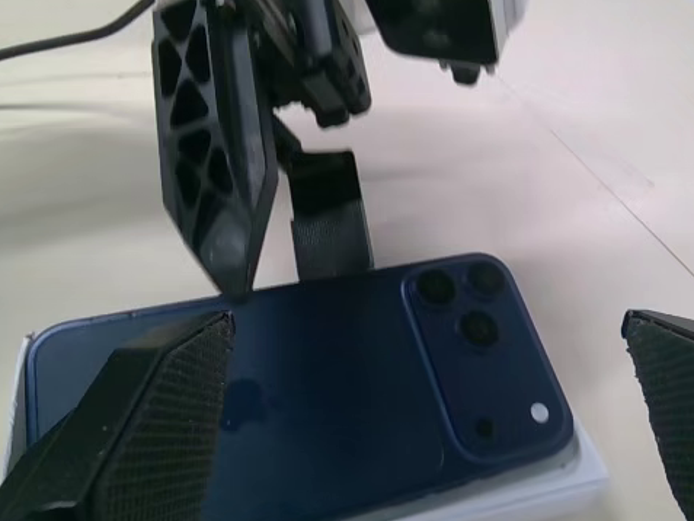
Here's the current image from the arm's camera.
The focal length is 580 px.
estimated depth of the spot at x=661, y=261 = 29.5 centimeters.
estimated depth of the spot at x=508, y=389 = 19.1 centimeters.
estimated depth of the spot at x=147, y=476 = 6.6 centimeters.
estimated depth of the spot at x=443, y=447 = 17.7 centimeters.
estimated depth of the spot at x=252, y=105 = 14.0 centimeters.
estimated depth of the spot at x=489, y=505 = 17.8 centimeters.
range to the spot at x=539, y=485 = 18.6 centimeters.
